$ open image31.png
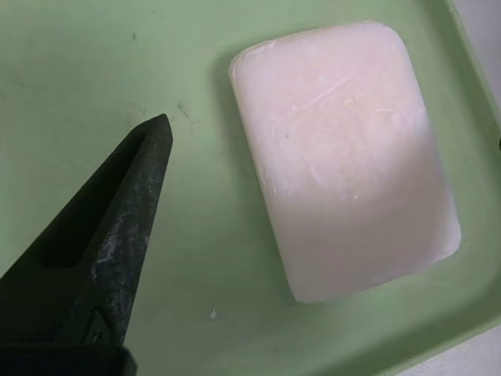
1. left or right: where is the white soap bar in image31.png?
Right
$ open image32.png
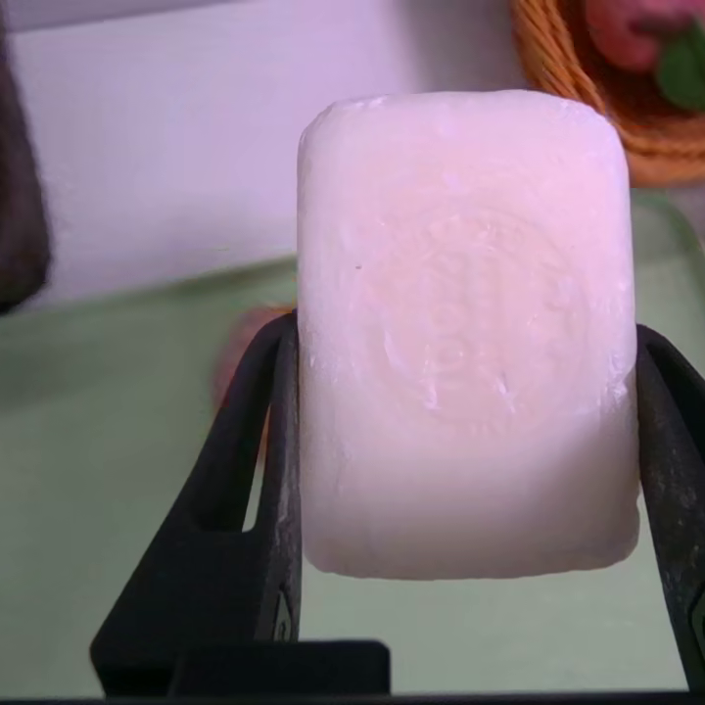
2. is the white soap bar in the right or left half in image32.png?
Right
